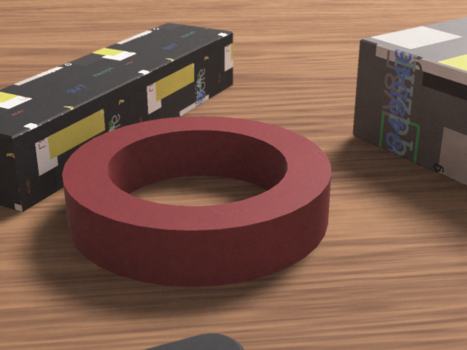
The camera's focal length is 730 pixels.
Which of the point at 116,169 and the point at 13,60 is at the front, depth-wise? the point at 116,169
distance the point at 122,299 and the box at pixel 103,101 12.5 centimeters
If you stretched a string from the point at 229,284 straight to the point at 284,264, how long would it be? 2.4 centimeters
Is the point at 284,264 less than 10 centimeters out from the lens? no
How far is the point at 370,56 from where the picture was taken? 37.2 centimeters
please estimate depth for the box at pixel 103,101 35.4 centimeters
